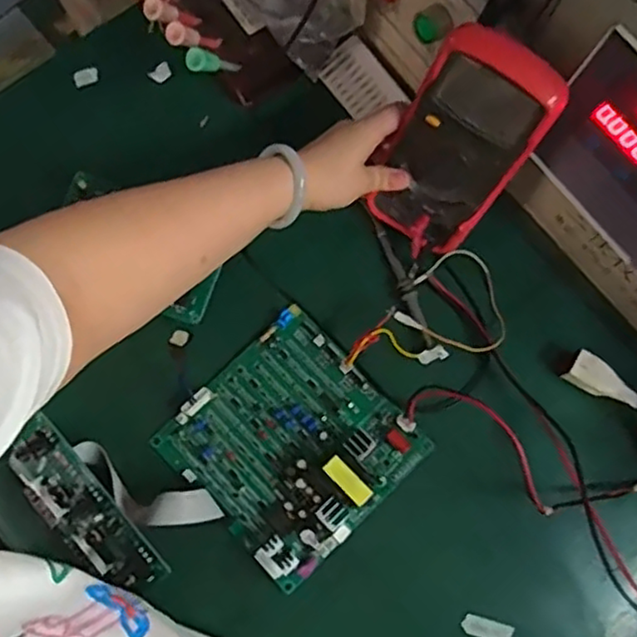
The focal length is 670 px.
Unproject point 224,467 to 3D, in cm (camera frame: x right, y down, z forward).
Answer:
(-8.2, 13.1, 58.4)

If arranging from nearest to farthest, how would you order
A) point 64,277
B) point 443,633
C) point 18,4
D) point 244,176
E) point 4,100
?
point 64,277 < point 244,176 < point 443,633 < point 4,100 < point 18,4

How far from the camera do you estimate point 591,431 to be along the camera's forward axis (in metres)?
0.581

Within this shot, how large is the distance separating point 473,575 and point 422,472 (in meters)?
0.096

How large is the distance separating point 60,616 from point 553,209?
1.625ft

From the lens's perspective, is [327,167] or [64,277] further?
[327,167]

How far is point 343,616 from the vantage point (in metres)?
0.564

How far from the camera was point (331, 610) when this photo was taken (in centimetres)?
56.6

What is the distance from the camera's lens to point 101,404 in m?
0.575

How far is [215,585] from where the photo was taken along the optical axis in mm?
568

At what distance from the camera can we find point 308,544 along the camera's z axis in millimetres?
542

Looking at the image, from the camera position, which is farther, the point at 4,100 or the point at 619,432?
the point at 4,100

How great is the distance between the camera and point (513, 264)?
62.7cm

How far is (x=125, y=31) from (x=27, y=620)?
57.2 centimetres

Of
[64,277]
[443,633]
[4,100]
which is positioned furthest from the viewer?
[4,100]

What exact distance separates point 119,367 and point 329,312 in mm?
193

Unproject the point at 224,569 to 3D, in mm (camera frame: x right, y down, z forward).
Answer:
(-81, 215, 571)

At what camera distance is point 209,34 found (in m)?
0.624

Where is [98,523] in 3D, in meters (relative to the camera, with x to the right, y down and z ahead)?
(-0.175, 0.163, 0.531)

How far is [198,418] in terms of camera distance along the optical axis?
0.592m

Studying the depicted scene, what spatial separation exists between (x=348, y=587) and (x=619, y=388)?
28.7 cm

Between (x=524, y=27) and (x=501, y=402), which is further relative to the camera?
(x=501, y=402)

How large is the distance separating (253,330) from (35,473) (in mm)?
218
